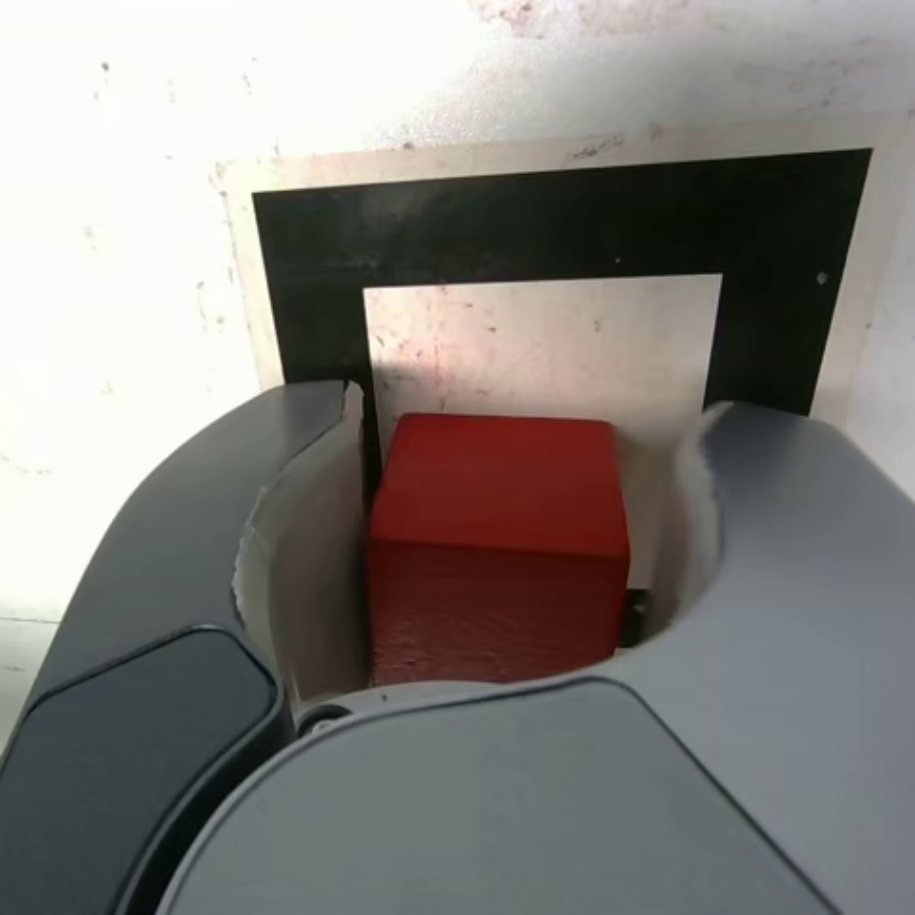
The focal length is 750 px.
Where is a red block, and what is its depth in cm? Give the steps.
Pixel: (496, 538)
Edge pixels: (368, 549), (628, 549)
Apparent size = 628 − 368 = 260 px
Real size ≈ 3.9 cm
Depth = focal length × real size / apparent size = 750 × 3.9 / 260 = 11.2 cm
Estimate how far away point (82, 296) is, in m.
0.149
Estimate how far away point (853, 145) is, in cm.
11.0
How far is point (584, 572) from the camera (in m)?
0.112
